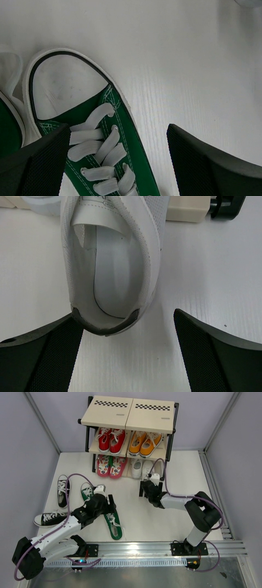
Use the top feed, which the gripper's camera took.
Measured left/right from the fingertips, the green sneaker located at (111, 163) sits 0.6 cm left.
